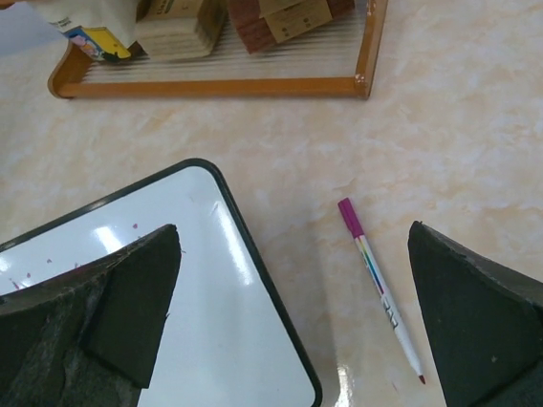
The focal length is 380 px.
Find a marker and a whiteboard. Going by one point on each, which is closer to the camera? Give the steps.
Marker: at (347, 210), depth ≈ 36.3 cm
Whiteboard: at (230, 349), depth ≈ 27.5 cm
Depths: 27.5 < 36.3
Closer to the camera: whiteboard
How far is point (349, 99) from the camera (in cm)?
43.5
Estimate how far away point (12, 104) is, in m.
0.635
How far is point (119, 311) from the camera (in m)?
0.093
